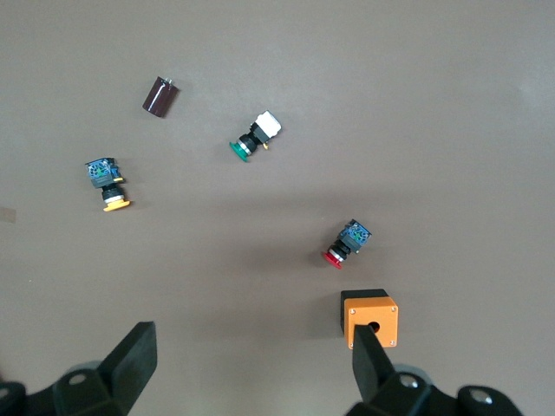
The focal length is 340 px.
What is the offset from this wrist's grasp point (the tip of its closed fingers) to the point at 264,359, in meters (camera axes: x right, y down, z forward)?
(-0.016, 0.208, 0.434)

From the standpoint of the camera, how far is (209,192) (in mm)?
537

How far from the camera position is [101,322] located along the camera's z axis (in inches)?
22.78

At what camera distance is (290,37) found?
1.614 ft

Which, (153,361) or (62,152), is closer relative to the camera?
(153,361)

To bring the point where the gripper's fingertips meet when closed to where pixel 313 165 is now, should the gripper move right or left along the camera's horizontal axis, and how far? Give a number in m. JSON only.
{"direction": "right", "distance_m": 0.064}

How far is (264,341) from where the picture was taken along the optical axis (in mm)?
591

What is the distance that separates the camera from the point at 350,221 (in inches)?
21.63

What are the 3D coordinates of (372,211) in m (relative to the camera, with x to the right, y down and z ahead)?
(0.151, 0.004, 0.547)

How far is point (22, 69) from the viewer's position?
1.625 ft

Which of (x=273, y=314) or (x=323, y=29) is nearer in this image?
(x=323, y=29)

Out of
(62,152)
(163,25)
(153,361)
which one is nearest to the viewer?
(153,361)

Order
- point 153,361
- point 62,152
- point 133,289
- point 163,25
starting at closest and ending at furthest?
point 153,361 → point 163,25 → point 62,152 → point 133,289

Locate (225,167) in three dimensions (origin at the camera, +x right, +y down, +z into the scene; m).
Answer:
(-0.086, -0.066, 0.529)

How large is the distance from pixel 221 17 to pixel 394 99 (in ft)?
0.931

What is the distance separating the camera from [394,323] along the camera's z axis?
519 millimetres

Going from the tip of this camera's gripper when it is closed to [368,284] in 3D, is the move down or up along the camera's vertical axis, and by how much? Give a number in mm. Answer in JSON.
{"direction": "down", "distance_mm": 69}

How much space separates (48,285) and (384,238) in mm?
572

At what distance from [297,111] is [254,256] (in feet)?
0.796

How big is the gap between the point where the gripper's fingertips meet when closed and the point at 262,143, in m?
0.372

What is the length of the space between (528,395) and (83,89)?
932 millimetres

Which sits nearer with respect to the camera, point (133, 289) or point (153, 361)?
point (153, 361)

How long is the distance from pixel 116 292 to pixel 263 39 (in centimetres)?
47.3

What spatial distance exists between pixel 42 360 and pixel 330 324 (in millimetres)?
514

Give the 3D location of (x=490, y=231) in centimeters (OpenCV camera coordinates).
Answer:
(35.2, 3.8, 55.7)

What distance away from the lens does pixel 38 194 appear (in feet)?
1.750

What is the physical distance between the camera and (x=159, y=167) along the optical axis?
528mm
